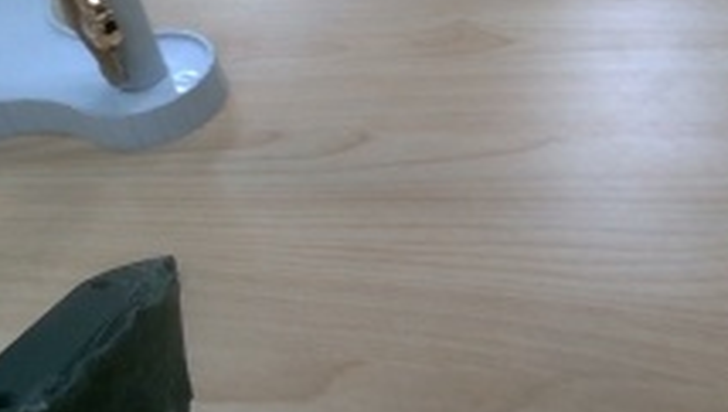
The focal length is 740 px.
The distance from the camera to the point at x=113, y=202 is 25.9 cm.
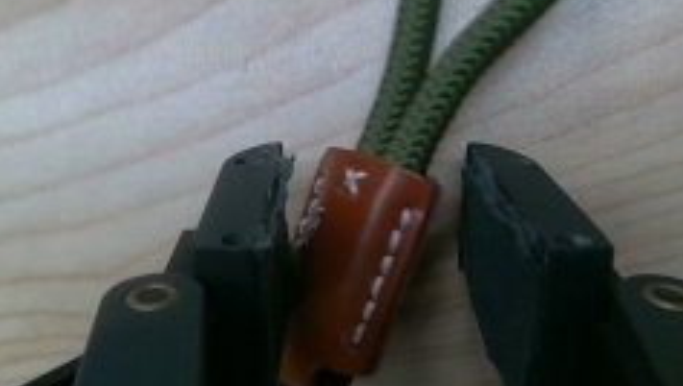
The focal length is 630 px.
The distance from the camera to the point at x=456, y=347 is 11.3 cm.
